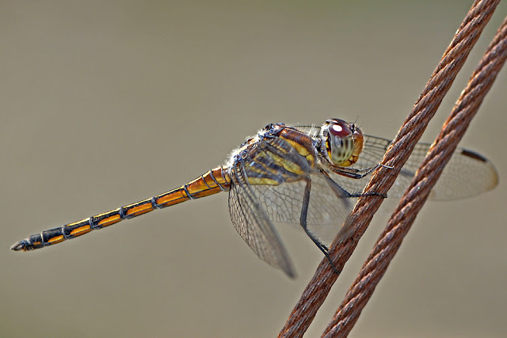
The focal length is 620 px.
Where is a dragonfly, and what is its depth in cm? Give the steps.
Pixel: (292, 186)
Edges: (15, 245), (490, 162)
Size in the image = sqrt((490 - 15)^2 + (245 - 162)^2) = 482 px
Real size: about 5.4 cm
Depth = focal length * real size / size in the image = 620 * 5.4 / 482 = 6.9 cm
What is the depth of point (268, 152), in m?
0.069
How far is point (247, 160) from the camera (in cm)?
7.0
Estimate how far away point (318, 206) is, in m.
0.068
